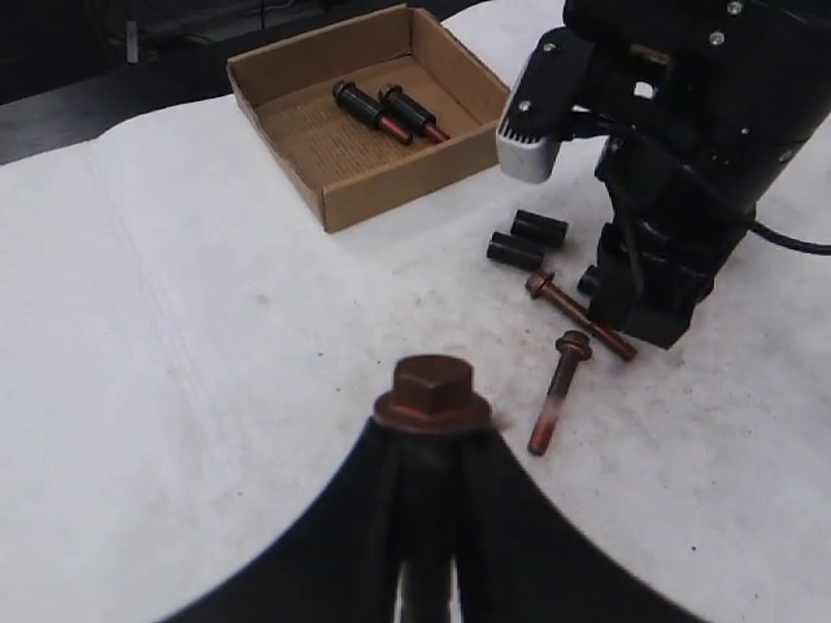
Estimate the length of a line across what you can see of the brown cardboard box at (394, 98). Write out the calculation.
True span ≈ 16.4 cm
Opposite edges: (272, 149), (481, 63)
Apparent span = sqrt((481 - 272)^2 + (149 - 63)^2) = 226 px
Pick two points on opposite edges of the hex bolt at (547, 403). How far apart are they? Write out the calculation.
True span ≈ 7.3 cm
Opposite edges: (527, 447), (581, 332)
Apparent span = sqrt((581 - 527)^2 + (447 - 332)^2) = 127 px
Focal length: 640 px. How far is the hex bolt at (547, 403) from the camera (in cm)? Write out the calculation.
Distance from the camera = focal length * true span / apparent span = 640 * 7.3 / 127 = 36.8 cm
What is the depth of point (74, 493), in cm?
31.7
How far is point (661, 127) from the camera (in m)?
0.265
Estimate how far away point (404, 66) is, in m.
0.525
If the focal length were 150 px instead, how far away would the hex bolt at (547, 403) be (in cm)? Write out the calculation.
Distance from the camera = focal length * true span / apparent span = 150 * 7.3 / 127 = 8.6 cm
